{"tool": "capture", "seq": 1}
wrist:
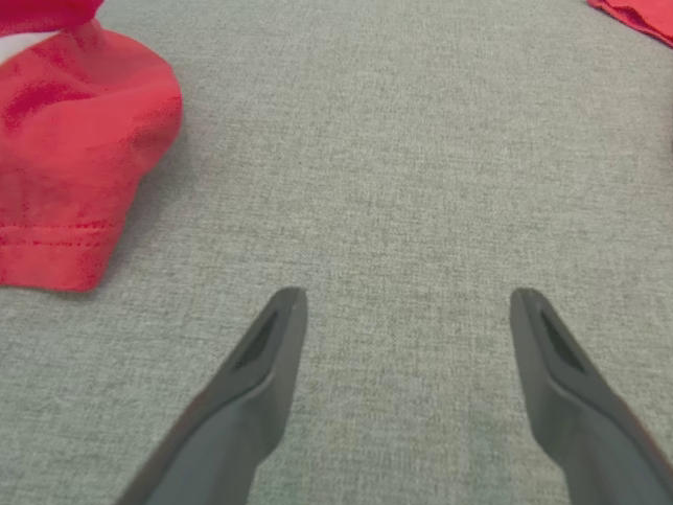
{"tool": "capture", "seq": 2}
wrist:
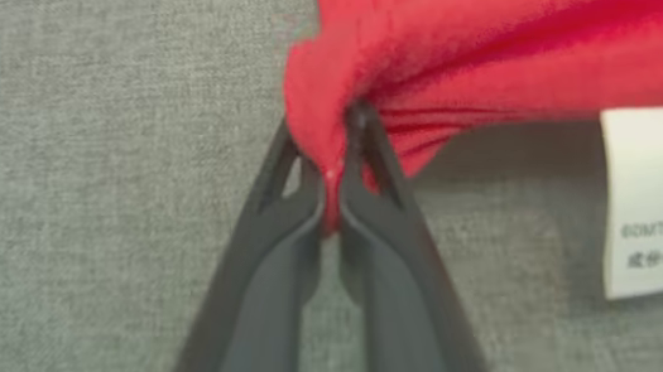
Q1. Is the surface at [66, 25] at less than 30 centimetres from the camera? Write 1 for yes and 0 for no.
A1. 1

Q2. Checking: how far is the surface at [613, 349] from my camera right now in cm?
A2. It's 11 centimetres away.

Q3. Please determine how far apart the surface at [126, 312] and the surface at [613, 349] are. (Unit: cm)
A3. 9 centimetres

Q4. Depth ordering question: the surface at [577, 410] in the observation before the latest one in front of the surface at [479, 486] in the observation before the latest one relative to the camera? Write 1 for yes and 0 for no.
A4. 1

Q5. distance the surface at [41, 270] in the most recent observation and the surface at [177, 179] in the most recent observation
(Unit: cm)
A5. It's about 3 centimetres.

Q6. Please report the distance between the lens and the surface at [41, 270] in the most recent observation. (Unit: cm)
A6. Maybe 12 centimetres.

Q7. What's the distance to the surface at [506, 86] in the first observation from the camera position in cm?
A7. Depth: 21 centimetres.

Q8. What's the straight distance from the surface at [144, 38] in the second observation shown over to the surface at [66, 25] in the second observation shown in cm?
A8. They're about 2 centimetres apart.

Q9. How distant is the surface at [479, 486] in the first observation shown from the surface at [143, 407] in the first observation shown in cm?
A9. 8 centimetres

